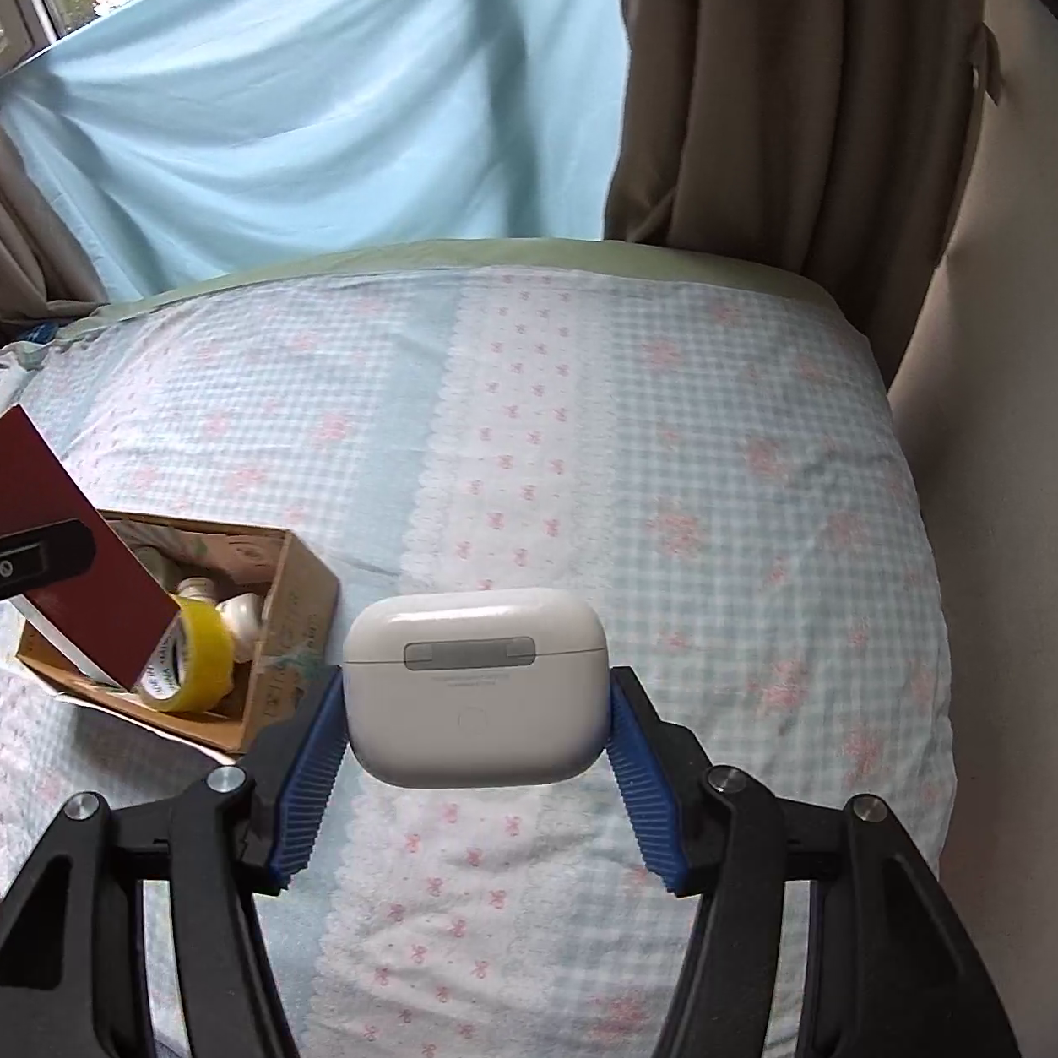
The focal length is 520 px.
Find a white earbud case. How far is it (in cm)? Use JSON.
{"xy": [463, 691], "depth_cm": 10.1}
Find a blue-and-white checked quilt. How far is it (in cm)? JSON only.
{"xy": [684, 454], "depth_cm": 44.7}
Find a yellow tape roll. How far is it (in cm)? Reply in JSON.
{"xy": [187, 675], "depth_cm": 33.8}
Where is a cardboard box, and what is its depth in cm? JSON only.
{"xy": [304, 618], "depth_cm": 38.9}
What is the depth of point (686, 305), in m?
0.524
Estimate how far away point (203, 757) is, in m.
0.396
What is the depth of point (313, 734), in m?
0.088
